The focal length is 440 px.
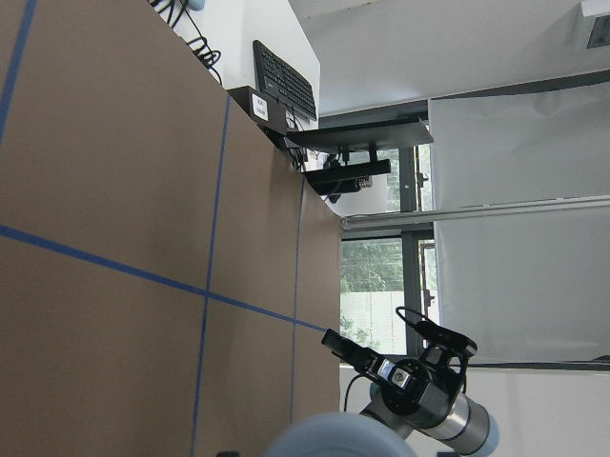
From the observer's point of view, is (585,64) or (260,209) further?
(585,64)

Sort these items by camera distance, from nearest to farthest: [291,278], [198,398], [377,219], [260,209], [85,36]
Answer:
[85,36] → [198,398] → [260,209] → [291,278] → [377,219]

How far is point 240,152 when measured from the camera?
91.0 cm

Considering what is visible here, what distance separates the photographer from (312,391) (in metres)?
1.196

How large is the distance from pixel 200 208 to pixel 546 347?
2.267 meters

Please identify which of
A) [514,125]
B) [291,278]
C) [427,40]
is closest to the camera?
[291,278]

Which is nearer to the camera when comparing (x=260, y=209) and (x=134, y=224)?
(x=134, y=224)

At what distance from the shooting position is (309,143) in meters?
1.140

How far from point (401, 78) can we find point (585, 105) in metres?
1.123

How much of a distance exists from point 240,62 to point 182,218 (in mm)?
608

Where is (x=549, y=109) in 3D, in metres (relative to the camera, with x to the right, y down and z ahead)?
(1.522, -0.757, 2.750)

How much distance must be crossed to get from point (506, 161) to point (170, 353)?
2.624m

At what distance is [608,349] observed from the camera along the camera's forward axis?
225.9 cm

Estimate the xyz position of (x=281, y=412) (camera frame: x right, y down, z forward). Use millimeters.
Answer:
(-53, 416, 1007)

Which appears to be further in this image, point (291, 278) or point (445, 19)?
point (445, 19)

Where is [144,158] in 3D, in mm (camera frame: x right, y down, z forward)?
(-230, -103, 633)

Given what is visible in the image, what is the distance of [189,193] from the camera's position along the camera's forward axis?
2.396 feet

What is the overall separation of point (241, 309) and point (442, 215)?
32.88 inches

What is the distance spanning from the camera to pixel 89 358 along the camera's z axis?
52.3 centimetres

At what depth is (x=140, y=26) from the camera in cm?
64.4

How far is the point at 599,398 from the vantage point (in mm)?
2080

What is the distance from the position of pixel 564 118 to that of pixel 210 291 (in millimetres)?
2733

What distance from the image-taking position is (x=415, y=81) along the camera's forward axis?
2819mm
